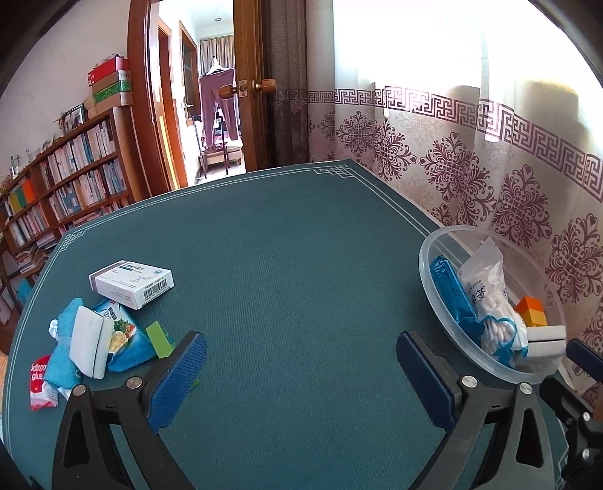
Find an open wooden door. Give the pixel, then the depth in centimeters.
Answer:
[249,94], 52.6 centimeters

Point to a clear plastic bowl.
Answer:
(445, 241)

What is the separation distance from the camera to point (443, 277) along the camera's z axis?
0.607ft

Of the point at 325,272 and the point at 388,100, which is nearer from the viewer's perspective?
the point at 325,272

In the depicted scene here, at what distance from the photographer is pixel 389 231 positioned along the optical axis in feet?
0.999

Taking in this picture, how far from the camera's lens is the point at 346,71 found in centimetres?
47.2

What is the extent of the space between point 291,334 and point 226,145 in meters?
3.224

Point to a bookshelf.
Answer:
(56, 188)

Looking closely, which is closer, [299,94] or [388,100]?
[388,100]

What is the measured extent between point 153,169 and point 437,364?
1.582 m

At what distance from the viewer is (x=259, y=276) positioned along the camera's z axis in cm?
24.8

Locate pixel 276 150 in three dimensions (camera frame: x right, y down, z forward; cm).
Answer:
(-12.0, -50.2, 92.9)

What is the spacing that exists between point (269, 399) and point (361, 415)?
0.071 metres

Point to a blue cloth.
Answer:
(66, 346)

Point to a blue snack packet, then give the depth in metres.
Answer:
(124,339), 0.159 metres

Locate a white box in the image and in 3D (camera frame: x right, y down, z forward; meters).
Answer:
[131, 280], at (-0.179, 0.017, 0.194)

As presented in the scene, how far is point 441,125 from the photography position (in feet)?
1.062

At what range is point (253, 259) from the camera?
26.8 cm

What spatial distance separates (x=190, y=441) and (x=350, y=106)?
0.752 meters

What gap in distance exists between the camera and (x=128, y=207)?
0.399 meters

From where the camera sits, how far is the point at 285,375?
16.9cm

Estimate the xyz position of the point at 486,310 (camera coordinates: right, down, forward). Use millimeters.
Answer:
(163, 41, 156)

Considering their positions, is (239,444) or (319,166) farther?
(319,166)
